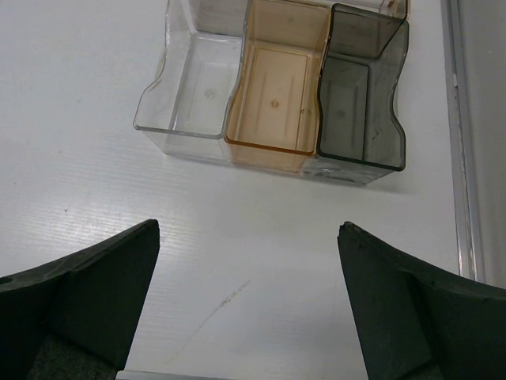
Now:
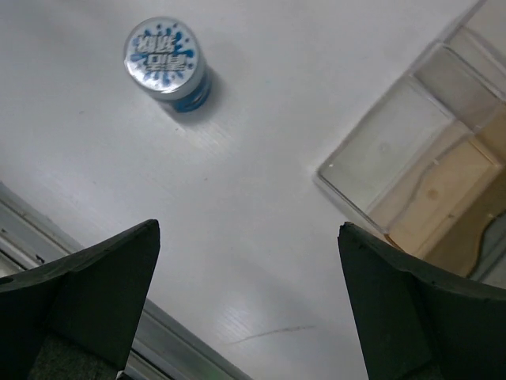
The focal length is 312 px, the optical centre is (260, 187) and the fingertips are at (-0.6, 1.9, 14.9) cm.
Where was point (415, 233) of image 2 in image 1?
[283, 137]
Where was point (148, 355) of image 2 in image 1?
out of view
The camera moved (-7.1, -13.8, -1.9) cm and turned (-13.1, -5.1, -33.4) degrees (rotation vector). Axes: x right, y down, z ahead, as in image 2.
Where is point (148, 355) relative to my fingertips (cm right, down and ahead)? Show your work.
In image 1: out of view, so can't triangulate
Depth ≈ 32.7 cm
Right of the camera ≈ -11.9 cm
Down from the camera ≈ 17.8 cm
From the fingertips = (right, down, depth) - fingertips = (-11.9, 17.8, 32.7) - (-0.6, 1.9, 14.9) = (-11.3, 15.9, 17.8) cm
Is that point where the fingertips would close? no
